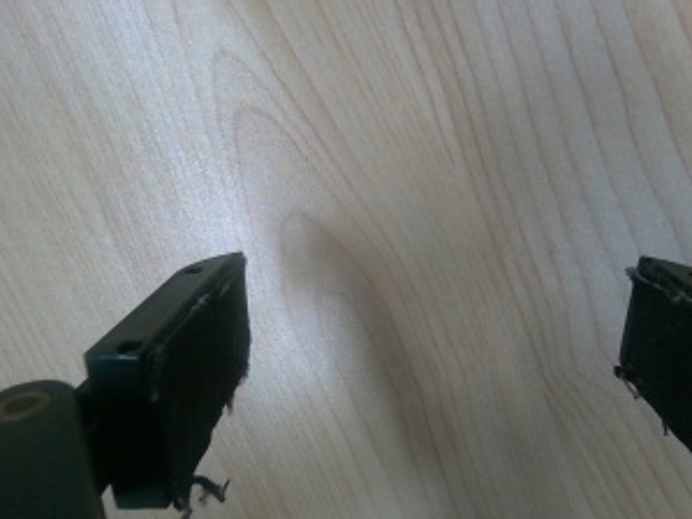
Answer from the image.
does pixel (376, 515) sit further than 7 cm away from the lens yes
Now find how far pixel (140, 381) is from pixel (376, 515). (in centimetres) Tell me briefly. It comes to 10.3 cm.
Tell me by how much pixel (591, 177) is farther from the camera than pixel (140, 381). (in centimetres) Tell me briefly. by 6.2 cm
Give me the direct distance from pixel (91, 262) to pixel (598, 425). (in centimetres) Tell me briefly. They're about 14.5 cm apart.
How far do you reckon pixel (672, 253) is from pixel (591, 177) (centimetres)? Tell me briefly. Approximately 3.1 cm.
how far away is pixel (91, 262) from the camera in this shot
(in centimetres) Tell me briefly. Somewhere near 14.0 cm.
